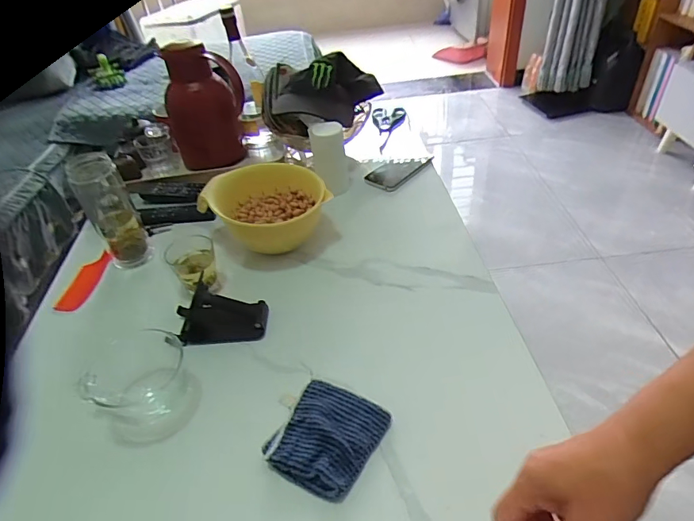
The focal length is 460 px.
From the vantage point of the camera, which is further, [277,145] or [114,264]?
[277,145]

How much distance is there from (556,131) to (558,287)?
1.141 metres

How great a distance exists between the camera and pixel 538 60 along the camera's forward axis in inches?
93.63

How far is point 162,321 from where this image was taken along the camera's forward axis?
2.566 feet

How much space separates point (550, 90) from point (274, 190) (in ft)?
6.624

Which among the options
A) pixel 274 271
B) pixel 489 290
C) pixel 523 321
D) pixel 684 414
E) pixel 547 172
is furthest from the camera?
pixel 547 172

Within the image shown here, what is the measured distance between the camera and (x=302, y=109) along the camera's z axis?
0.859 m

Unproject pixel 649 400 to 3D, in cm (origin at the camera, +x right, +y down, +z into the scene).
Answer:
(19.3, 8.9, 29.1)

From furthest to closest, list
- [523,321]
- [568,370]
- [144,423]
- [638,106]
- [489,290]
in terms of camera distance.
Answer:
[638,106] → [523,321] → [568,370] → [489,290] → [144,423]

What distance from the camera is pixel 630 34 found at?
2.060m

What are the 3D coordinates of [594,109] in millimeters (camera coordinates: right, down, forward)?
(1200, -729, 2220)

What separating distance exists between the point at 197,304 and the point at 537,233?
4.245 feet

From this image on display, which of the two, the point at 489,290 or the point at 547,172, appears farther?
the point at 547,172

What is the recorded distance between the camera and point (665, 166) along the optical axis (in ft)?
5.974

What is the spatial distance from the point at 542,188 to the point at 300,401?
5.151ft

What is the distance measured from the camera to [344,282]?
0.718m

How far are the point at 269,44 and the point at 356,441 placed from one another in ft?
6.092

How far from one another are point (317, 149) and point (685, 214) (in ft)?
4.663

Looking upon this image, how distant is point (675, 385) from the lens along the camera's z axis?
0.942ft

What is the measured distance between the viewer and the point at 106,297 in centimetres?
73.8

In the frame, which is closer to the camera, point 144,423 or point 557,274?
point 144,423

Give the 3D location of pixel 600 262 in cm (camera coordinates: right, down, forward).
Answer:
(79.4, 0.6, 143.2)

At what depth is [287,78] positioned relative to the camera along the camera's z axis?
0.952 meters
